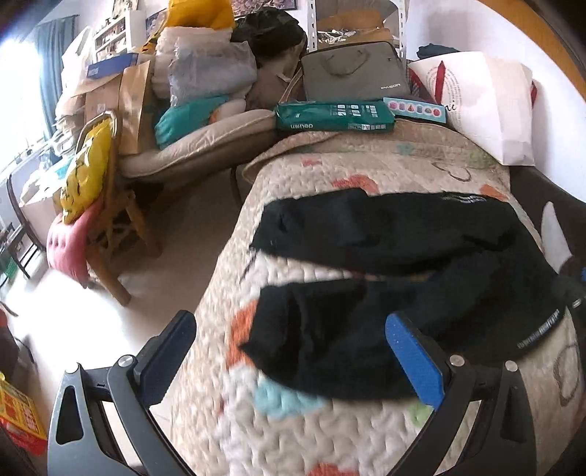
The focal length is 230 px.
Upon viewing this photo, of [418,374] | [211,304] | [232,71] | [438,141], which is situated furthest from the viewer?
[232,71]

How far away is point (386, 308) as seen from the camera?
21.4 centimetres

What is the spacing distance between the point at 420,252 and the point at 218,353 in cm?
27.1

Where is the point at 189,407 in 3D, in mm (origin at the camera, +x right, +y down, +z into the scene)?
(-114, 182, 184)

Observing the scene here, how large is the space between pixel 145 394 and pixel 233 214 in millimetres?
964

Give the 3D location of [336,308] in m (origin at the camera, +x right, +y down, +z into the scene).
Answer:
(0.046, 0.065, 0.223)

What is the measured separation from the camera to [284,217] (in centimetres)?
33.2

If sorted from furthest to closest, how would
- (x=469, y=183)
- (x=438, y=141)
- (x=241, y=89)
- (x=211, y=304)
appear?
1. (x=241, y=89)
2. (x=438, y=141)
3. (x=469, y=183)
4. (x=211, y=304)

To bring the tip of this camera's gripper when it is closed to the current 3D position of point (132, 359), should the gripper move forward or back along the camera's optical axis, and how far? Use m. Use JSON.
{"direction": "back", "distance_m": 0.068}

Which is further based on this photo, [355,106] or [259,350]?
[355,106]

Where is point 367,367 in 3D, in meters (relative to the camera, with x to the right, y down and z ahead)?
(0.073, 0.115, 0.182)

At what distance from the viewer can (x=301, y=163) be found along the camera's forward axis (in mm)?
497

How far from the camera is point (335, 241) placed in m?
0.300

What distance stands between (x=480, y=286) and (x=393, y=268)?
0.385 ft

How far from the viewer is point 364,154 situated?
0.526m

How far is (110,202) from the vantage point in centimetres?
54.9

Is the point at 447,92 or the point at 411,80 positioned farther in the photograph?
the point at 411,80

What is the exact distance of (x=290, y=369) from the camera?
0.186 m

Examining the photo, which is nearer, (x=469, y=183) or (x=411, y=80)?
(x=469, y=183)

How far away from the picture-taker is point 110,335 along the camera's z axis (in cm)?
55.4

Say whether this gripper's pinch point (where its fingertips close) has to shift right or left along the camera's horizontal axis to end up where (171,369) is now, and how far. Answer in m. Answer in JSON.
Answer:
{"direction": "left", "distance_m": 0.051}

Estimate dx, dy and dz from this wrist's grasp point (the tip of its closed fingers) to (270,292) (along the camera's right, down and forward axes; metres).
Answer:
(-0.023, 0.016, 0.110)

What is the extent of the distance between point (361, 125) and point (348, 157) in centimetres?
11.2

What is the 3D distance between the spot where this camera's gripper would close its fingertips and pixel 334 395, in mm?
111

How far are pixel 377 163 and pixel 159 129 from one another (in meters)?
0.640

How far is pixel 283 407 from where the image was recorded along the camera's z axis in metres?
0.167

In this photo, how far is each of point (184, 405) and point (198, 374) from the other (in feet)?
0.152
